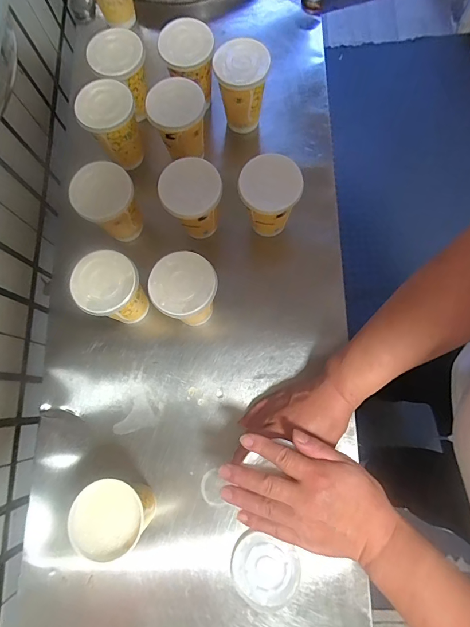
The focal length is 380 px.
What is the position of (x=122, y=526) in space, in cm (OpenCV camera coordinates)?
(-11.5, 21.9, 38.7)

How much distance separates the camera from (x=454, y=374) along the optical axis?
1.762 ft

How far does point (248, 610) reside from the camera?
44.0 cm

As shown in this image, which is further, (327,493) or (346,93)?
(346,93)

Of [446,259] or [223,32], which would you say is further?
[223,32]

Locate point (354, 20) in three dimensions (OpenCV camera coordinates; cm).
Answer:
(45.8, -112.5, 144.5)

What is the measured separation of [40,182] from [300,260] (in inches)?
17.44

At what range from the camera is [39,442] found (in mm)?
573

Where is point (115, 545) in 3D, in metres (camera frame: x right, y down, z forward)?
(-0.122, 0.237, 0.384)

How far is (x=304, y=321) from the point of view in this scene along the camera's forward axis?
540 mm

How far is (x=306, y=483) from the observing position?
359 millimetres

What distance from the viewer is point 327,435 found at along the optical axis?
1.371 ft

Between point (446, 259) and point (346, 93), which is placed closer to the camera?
point (446, 259)

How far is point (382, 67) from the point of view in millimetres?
1552

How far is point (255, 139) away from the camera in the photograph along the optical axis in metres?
0.609

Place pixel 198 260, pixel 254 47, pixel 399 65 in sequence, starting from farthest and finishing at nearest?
pixel 399 65 > pixel 254 47 > pixel 198 260

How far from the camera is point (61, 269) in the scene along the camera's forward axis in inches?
25.52

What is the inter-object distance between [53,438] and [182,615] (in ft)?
0.997

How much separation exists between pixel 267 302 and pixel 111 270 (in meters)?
0.235

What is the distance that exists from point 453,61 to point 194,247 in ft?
4.990

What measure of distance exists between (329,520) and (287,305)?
29.5cm

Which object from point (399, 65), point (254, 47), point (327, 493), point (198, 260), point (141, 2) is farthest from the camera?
point (399, 65)

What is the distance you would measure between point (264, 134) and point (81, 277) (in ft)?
1.184
